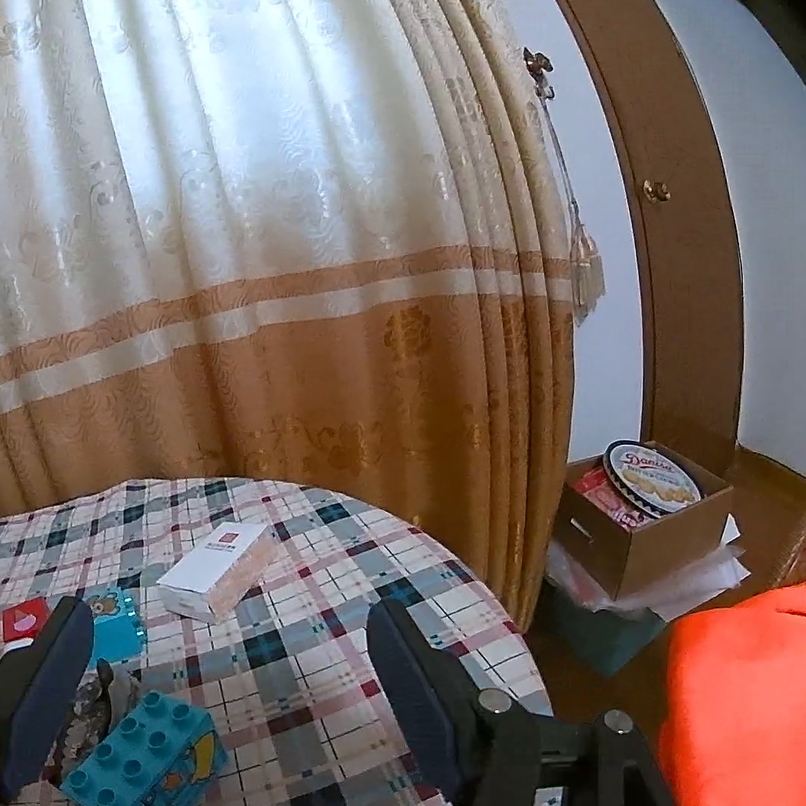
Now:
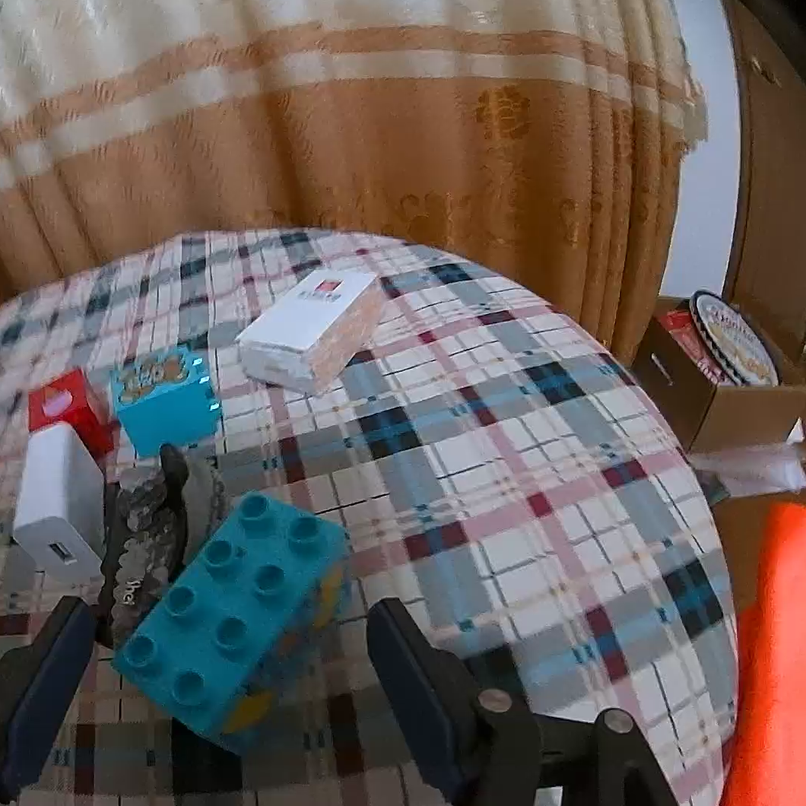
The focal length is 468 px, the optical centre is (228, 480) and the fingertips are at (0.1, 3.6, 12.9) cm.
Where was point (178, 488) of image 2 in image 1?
[106, 688]
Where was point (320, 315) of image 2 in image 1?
[219, 563]
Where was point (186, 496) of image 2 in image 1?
[111, 693]
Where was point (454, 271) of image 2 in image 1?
[336, 511]
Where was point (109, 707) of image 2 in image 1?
out of view
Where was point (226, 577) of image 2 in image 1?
[133, 739]
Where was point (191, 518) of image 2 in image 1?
[114, 707]
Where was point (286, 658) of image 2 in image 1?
[174, 792]
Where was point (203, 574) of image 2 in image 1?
[118, 737]
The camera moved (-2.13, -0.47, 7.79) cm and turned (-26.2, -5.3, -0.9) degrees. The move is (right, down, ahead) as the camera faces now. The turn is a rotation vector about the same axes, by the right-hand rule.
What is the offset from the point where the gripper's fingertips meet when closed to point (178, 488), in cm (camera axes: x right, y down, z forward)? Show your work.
Match in image 1: (106, 688)
Lens distortion: too large to triangulate
Estimated depth ~ 14.1 cm
Right of the camera = (x - centre x) * depth / focal length = (178 - 228) * 14.1 / 468 = -1.5 cm
Down from the camera = (y - centre y) * depth / focal length = (488 - 480) * 14.1 / 468 = 0.2 cm
Offset = (right, down, depth) - fingertips = (-1.5, 0.2, 14.1) - (0.1, 3.6, 12.9) = (-1.6, -3.4, 1.2) cm
Would the fingertips close on that exact spot? no
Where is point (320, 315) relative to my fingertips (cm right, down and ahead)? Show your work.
Match in image 1: (219, 563)
Lens distortion: too large to triangulate
Estimated depth ~ 20.6 cm
Right of the camera ~ 4.3 cm
Down from the camera ~ -7.7 cm
Offset = (right, down, depth) - fingertips = (4.3, -7.7, 20.6) - (0.1, 3.6, 12.9) = (4.2, -11.3, 7.7) cm
Would the fingertips close on that exact spot? no
